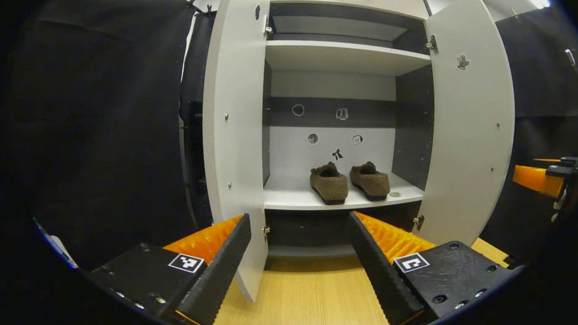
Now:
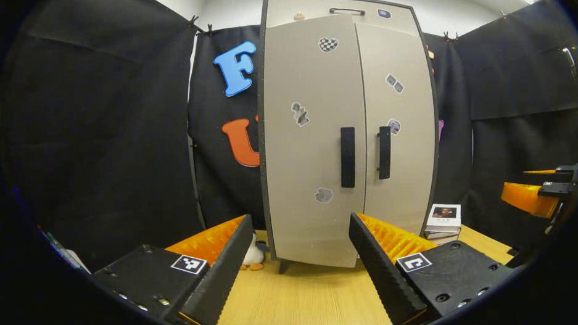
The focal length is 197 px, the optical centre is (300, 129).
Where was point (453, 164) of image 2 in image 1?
hidden
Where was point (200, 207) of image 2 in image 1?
[189, 193]
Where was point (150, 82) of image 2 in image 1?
[143, 61]
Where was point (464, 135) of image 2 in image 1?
hidden
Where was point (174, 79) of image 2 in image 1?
[168, 58]
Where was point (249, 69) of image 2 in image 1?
hidden
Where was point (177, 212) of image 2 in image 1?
[164, 197]
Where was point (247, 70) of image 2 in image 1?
hidden
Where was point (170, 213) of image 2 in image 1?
[157, 198]
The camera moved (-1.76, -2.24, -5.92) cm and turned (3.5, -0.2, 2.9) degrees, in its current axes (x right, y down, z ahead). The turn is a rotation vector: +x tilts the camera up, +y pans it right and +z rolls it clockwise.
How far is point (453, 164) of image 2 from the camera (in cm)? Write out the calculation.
In image 1: hidden, so can't triangulate
Estimated depth ≈ 93.9 cm
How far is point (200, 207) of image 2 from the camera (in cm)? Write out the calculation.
In image 1: (189, 193)
Lens distortion: too large to triangulate
Estimated depth ≈ 105.0 cm
